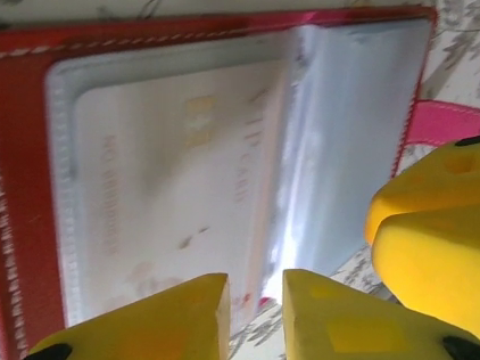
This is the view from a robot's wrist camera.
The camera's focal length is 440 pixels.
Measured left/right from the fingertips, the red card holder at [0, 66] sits 39 millimeters left.
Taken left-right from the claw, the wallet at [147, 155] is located 22 millimeters left.
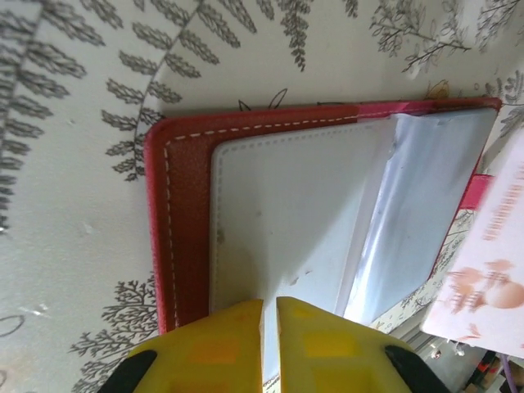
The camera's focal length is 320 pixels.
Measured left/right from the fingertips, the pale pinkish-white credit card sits 77 millimeters right.
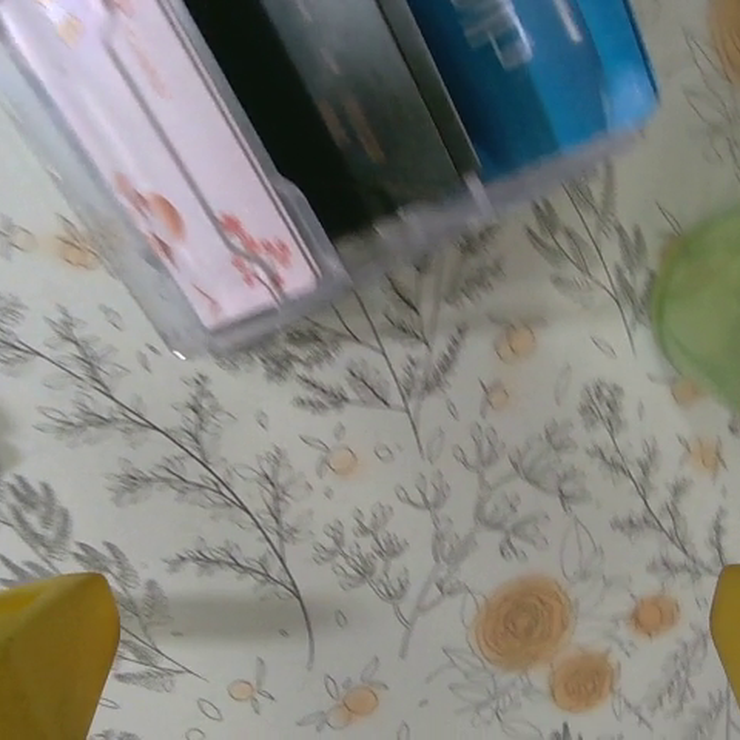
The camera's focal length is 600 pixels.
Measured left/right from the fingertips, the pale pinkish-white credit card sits 63 millimeters left.
